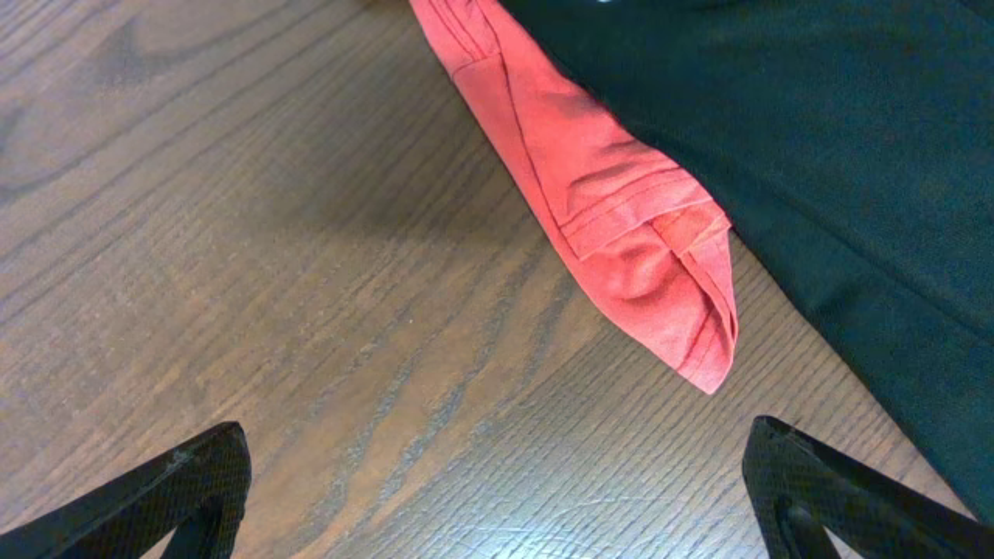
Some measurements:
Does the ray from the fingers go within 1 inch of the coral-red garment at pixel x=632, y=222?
no
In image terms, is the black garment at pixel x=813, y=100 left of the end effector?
no
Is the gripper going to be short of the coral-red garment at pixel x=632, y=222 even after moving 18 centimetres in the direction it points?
no
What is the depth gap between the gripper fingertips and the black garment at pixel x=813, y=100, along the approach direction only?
16.9 centimetres
